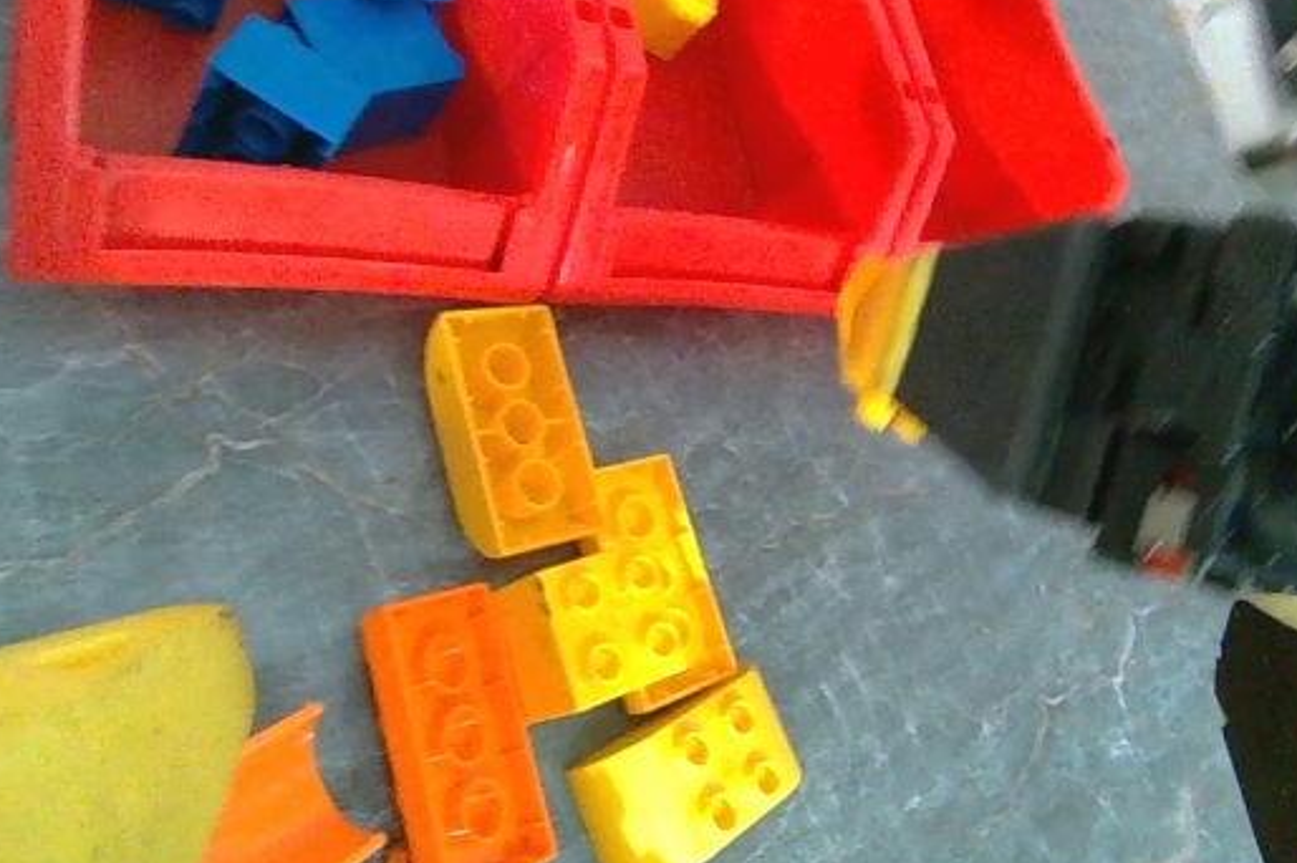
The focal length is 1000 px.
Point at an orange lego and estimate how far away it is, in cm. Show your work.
Pixel: (470, 801)
Edge pixels: (389, 757), (524, 726)
Size in the image = sqrt((524 - 389)^2 + (757 - 726)^2) = 139 px
Real size ≈ 3.2 cm
Depth = focal length * real size / size in the image = 1000 * 3.2 / 139 = 23.0 cm
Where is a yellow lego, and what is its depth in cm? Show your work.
Pixel: (702, 773)
Edge pixels: (592, 839), (785, 735)
Size in the image = sqrt((785 - 592)^2 + (839 - 735)^2) = 219 px
Real size ≈ 5.7 cm
Depth = focal length * real size / size in the image = 1000 * 5.7 / 219 = 26.0 cm
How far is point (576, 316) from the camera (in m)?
0.31
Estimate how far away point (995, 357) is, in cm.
20.0
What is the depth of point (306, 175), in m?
0.22
